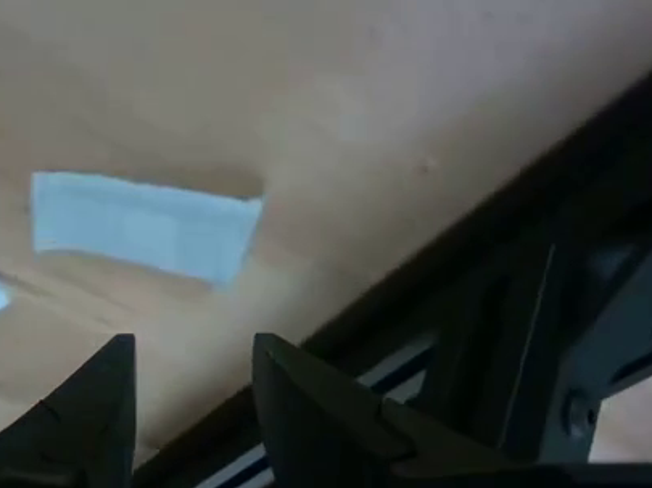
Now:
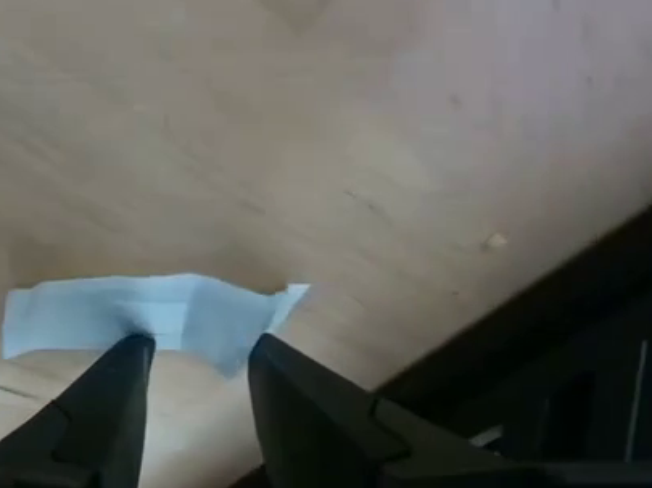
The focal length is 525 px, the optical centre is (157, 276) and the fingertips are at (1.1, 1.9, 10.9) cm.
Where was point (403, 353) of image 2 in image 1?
[363, 273]
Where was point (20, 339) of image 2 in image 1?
[45, 233]
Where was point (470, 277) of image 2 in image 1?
[412, 196]
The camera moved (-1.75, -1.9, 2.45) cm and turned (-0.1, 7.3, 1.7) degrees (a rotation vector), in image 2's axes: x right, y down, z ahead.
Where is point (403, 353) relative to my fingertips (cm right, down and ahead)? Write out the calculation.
Match in image 1: (363, 273)
Lens distortion: small
Without the rotation = (363, 273) rotated by (0.1, -7.3, -1.7) degrees = (289, 267)
Parallax in x = 289 - 403 = -114 px
Pixels from centre = 289 - 157 = 132 px
Depth = (focal length · move right - pixels from centre · move ahead) / parallax = (525 · (-1.75) - 132 · 2.45) / (-114) = (-918.75 - 323.4) / (-114) = -1242.15 / (-114) = 10.9 cm
Right of the camera = (x - centre x) · depth / focal length = (403 - 157) · 10.9 / 525 = 5.1 cm
Down from the camera = (y - centre y) · depth / focal length = (353 - 276) · 10.9 / 525 = 1.6 cm
Offset = (right, down, depth) - fingertips = (5.1, 1.6, 10.9) - (1.1, 1.9, 10.9) = (4.0, -0.3, 0.0) cm
If I closed now, would that point be between the fingertips? maybe
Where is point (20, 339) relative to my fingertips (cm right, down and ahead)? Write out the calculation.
Match in image 1: (45, 233)
Lens distortion: small
Without the rotation = (45, 233) rotated by (0.1, -7.3, -1.7) degrees = (-29, 235)
Parallax in y = 235 - 339 = -104 px
Pixels from centre = 235 - 276 = -41 px
Depth = (focal length · move down - pixels from centre · move ahead) / parallax = (525 · (-1.9) - (-41) · 2.45) / (-104) = (-997.5 - (-100.45)) / (-104) = -897.05 / (-104) = 8.6 cm
Right of the camera = (x - centre x) · depth / focal length = (20 - 157) · 8.6 / 525 = -2.2 cm
Down from the camera = (y - centre y) · depth / focal length = (339 - 276) · 8.6 / 525 = 1.0 cm
Offset = (right, down, depth) - fingertips = (-2.2, 1.0, 8.6) - (1.1, 1.9, 10.9) = (-3.3, -0.9, -2.3) cm
If I closed now, would that point be between the fingertips? maybe
